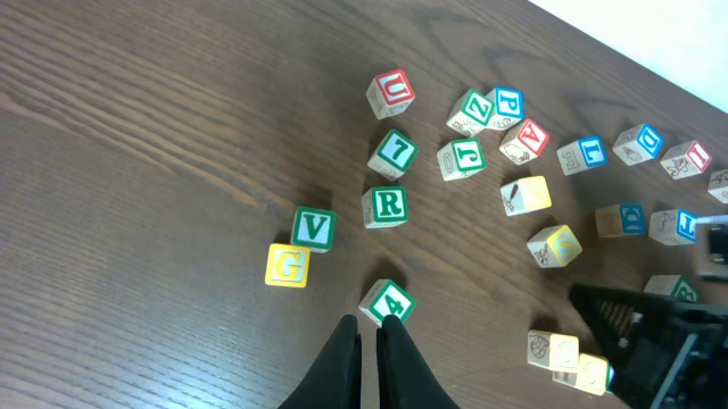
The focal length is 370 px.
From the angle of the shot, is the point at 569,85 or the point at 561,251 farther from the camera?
the point at 569,85

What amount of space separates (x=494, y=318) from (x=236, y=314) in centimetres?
22.9

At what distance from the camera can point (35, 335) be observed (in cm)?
25.2

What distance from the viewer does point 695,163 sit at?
0.412 metres

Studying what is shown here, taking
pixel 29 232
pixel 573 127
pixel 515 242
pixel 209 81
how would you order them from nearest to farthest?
pixel 29 232 < pixel 209 81 < pixel 515 242 < pixel 573 127

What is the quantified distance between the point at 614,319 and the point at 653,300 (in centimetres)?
3.7

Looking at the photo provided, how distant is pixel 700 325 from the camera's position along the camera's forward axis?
0.703 feet

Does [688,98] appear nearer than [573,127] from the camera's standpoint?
No

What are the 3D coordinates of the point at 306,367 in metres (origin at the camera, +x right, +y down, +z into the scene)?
(-0.048, 0.130, 0.294)

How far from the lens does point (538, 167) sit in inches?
15.40

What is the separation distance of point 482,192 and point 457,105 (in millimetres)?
90

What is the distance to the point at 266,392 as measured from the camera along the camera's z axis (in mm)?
282

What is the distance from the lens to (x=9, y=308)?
252 mm

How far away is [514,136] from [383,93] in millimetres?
137

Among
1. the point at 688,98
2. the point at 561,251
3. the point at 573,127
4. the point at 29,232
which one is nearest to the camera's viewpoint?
the point at 29,232

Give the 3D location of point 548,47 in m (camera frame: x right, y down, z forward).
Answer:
(0.214, -0.185, 0.430)

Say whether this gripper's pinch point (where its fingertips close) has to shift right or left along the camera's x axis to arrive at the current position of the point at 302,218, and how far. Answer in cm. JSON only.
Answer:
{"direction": "left", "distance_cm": 4.9}

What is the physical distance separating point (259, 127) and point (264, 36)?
90 millimetres

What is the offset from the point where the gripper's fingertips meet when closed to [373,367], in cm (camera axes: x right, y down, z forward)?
(0.7, 10.2, 21.1)

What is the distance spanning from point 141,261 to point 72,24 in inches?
8.07

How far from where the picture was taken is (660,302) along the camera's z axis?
241 mm

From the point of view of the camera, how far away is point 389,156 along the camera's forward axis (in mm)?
315

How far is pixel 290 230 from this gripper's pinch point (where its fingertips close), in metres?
0.225

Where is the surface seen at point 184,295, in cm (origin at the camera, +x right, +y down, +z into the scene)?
(-13.9, 7.0, 28.1)

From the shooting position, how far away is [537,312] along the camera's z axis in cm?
35.6

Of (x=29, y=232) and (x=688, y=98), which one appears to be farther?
(x=688, y=98)

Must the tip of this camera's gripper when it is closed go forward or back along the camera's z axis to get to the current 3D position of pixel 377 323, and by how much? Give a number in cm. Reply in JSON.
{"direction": "forward", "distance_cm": 20.8}
